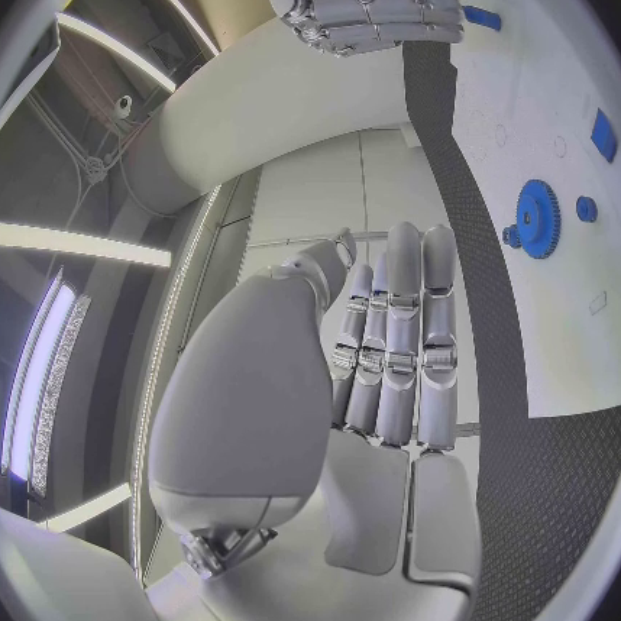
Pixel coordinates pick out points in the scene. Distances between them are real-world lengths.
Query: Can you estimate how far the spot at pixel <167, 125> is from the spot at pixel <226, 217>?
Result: About 120.1 centimetres.
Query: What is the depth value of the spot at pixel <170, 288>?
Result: About 143.7 centimetres.
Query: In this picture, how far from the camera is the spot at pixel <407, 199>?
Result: About 108.5 centimetres.
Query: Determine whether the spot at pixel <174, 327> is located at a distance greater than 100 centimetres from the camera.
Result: Yes.
